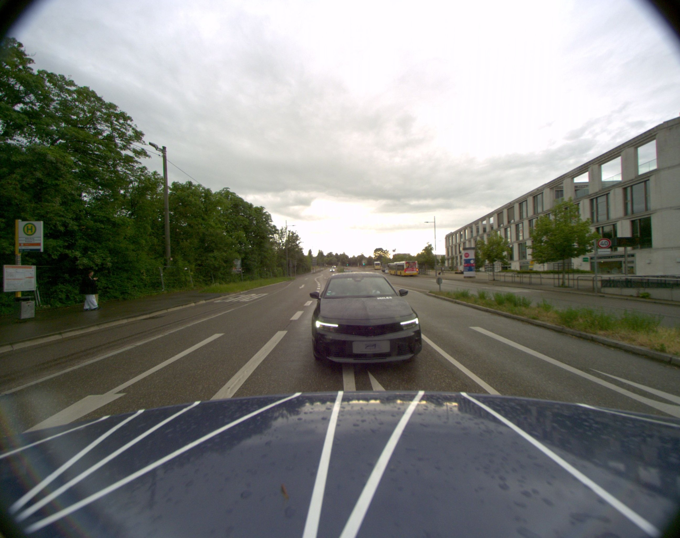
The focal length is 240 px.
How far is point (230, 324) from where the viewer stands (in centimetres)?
791

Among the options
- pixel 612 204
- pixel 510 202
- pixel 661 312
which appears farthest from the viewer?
pixel 510 202

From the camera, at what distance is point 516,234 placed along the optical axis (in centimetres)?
4880

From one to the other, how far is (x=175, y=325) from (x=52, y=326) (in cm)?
366

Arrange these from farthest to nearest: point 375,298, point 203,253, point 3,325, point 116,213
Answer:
point 203,253, point 116,213, point 3,325, point 375,298

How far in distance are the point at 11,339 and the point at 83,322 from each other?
182 cm

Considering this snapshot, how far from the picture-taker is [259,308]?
11458 mm

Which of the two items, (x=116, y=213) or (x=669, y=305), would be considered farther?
(x=116, y=213)

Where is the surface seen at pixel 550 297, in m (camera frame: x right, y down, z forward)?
(12.28, 1.51, 14.00)

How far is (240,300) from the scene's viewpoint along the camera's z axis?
14.7 meters

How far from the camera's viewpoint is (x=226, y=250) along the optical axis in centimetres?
2664

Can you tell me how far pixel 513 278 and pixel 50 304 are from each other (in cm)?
3784

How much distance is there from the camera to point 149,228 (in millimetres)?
16607

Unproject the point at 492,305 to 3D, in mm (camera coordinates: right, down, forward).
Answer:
(5511, 1246, 8688)

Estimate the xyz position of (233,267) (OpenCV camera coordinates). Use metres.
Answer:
(-12.62, -0.46, 27.89)

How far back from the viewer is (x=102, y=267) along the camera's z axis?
13485mm

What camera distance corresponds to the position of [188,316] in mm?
9761

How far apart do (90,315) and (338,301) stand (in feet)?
36.9

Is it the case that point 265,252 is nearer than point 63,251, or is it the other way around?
point 63,251

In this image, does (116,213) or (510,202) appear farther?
(510,202)

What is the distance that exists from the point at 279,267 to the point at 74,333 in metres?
44.0

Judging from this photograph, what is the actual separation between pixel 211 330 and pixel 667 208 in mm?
40388

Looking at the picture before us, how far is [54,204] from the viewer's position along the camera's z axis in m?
10.1
